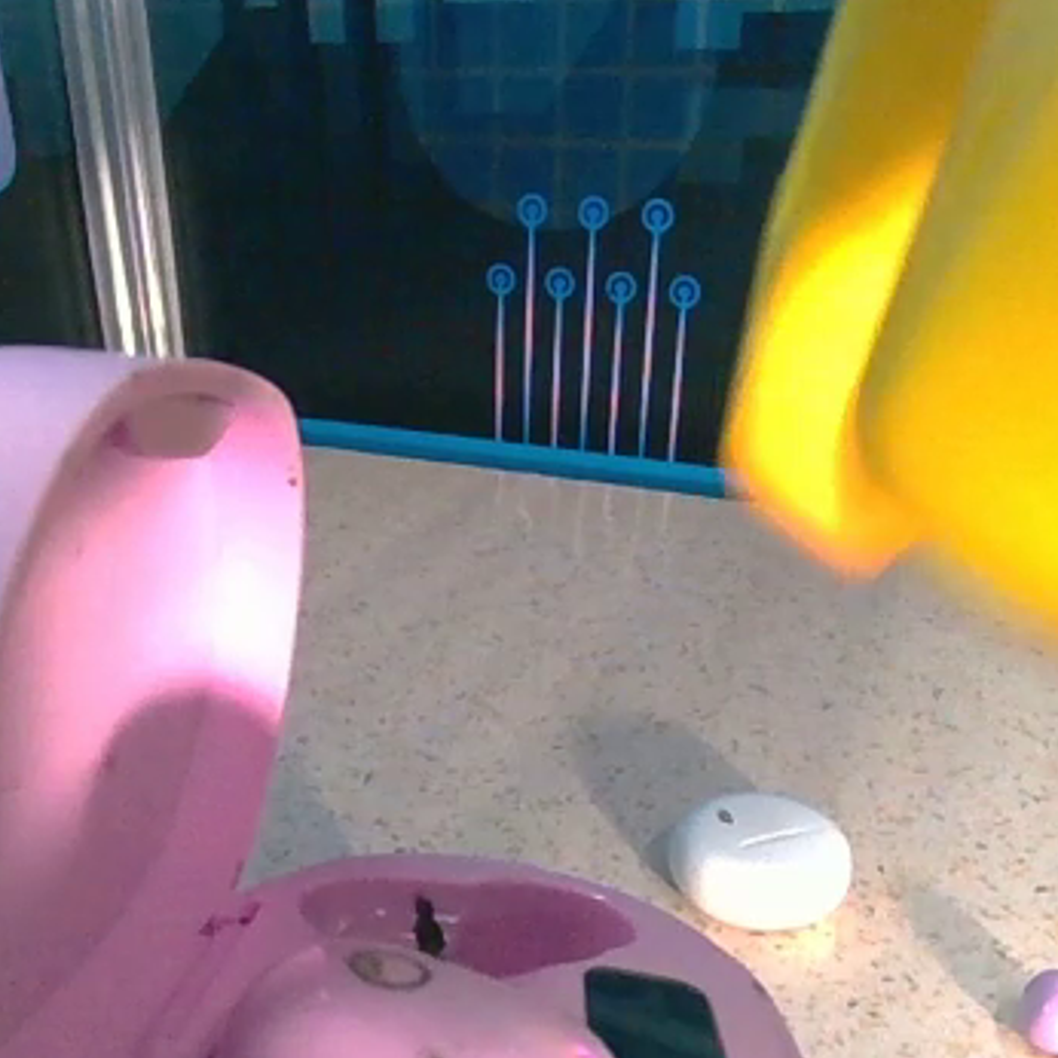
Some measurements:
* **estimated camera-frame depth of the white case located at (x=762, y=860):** 317 millimeters
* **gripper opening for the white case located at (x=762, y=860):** 51 millimeters
